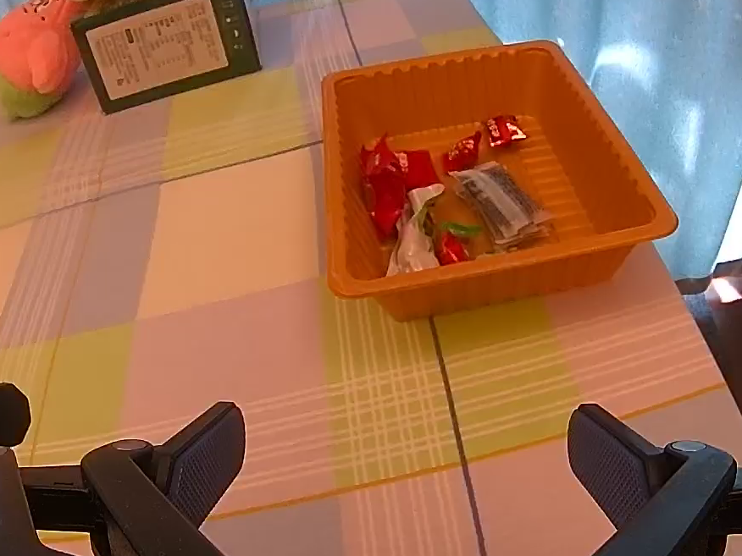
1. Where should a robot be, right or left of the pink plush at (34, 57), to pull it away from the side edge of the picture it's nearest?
right
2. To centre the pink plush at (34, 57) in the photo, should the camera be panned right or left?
left
